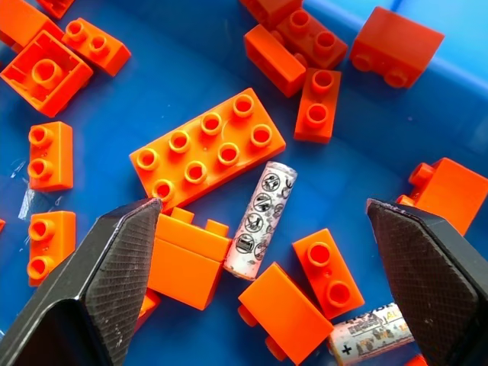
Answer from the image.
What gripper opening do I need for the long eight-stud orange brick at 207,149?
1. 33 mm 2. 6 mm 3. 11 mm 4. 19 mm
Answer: 1.
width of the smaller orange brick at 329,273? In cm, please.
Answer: 1.6 cm
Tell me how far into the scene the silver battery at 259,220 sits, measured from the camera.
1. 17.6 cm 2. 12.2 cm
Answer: 2.
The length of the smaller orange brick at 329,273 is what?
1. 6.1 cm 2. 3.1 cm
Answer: 2.
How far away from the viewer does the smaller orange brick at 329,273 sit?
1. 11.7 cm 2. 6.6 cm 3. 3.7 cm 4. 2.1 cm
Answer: 1.
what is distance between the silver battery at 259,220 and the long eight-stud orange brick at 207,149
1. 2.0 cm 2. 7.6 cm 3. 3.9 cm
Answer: 3.
